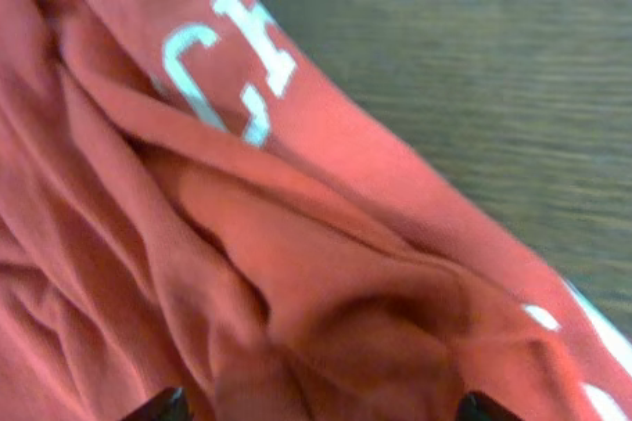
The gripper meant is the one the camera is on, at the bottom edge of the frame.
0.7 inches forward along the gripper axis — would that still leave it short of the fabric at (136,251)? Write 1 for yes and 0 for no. 1
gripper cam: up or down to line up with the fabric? up
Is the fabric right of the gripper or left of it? left
